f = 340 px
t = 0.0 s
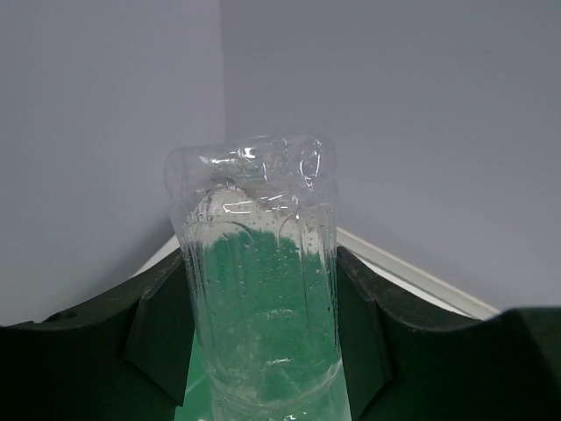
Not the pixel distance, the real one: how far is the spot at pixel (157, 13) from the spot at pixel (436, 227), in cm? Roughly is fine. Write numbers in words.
Forty-seven centimetres.
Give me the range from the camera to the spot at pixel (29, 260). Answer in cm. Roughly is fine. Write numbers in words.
Forty centimetres.
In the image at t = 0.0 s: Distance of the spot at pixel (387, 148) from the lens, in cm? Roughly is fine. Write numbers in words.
Forty-seven centimetres.
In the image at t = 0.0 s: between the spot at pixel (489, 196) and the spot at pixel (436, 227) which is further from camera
The spot at pixel (436, 227).
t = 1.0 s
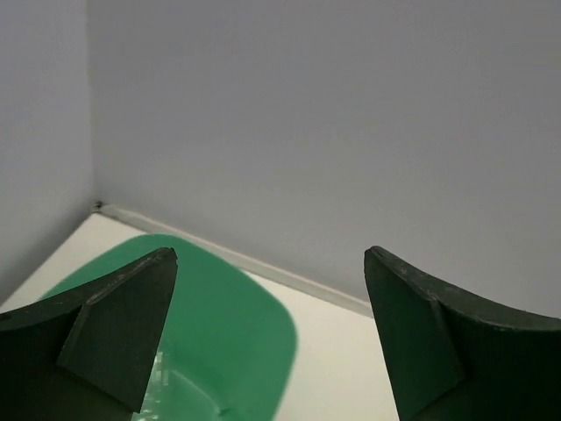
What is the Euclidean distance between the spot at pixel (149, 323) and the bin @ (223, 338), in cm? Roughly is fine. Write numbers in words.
Thirty-two centimetres.
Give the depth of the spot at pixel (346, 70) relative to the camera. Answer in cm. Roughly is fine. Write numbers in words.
Forty-six centimetres.
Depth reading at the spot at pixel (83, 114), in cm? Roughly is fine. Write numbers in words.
Fifty-six centimetres.
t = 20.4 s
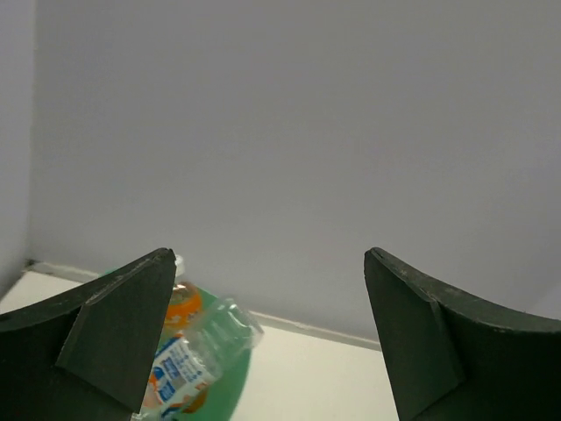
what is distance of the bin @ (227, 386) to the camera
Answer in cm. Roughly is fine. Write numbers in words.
Forty-one centimetres.
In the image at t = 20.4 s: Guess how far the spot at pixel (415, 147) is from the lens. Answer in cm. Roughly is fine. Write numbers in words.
Sixty-five centimetres.
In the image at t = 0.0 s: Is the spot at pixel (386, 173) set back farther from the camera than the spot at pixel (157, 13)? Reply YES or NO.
YES.
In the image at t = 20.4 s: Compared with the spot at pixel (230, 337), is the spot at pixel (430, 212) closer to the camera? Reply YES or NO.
NO.
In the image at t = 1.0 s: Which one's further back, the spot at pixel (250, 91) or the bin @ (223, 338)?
The spot at pixel (250, 91).
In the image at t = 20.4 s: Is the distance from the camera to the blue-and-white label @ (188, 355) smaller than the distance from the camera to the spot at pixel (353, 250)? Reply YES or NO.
YES.
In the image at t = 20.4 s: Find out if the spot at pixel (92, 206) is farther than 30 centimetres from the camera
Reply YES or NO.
YES.
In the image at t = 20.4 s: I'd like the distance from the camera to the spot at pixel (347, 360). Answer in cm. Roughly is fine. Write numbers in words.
Eighty-three centimetres.
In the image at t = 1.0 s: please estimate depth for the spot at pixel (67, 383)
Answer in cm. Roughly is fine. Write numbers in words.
Eight centimetres.
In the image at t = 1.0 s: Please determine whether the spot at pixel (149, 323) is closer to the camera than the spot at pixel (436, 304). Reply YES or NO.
NO.
